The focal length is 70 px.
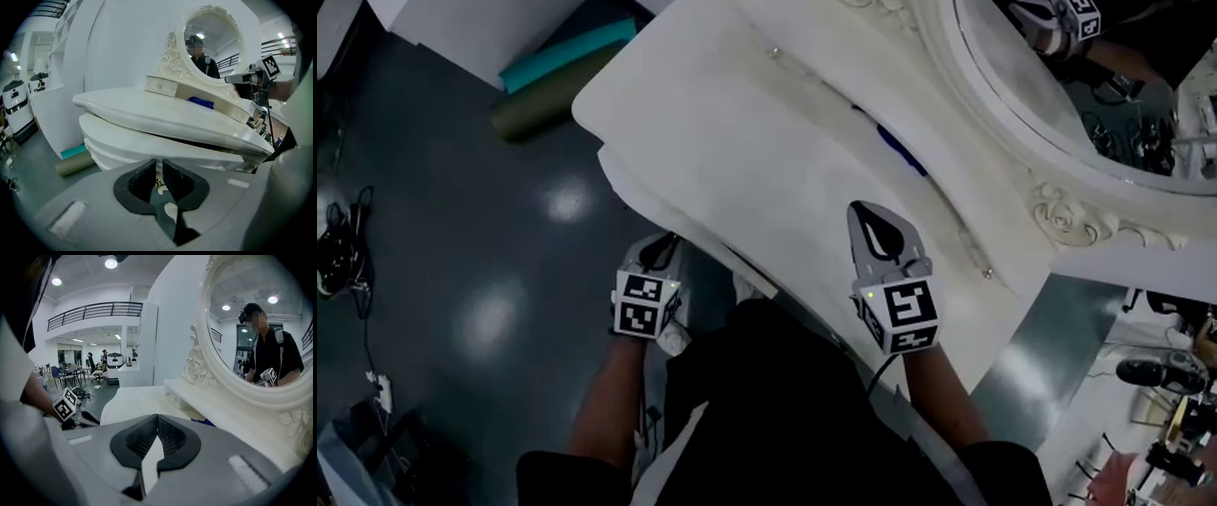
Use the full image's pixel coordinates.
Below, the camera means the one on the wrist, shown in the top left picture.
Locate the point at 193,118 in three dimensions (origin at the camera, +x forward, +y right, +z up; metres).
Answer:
(0.152, 0.080, 0.012)

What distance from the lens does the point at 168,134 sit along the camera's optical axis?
0.12m

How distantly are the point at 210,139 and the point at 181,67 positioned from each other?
461 millimetres

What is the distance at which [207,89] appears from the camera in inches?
15.84

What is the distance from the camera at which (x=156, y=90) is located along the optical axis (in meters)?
0.37

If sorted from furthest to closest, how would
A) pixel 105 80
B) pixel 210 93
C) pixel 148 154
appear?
pixel 105 80 > pixel 210 93 > pixel 148 154

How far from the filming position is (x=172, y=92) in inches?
14.37

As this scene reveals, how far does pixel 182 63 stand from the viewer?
1.207 feet

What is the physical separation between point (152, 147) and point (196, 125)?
0.09 m

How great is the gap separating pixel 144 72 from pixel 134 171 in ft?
1.87

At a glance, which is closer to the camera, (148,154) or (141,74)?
(148,154)

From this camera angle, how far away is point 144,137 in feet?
0.40

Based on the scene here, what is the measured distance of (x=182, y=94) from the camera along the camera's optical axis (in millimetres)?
439

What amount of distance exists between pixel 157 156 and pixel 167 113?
83mm

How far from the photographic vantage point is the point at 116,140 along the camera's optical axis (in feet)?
0.36

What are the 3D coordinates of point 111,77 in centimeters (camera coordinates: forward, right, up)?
(51.3, -39.1, 38.9)

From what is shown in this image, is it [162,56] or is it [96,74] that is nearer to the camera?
[162,56]
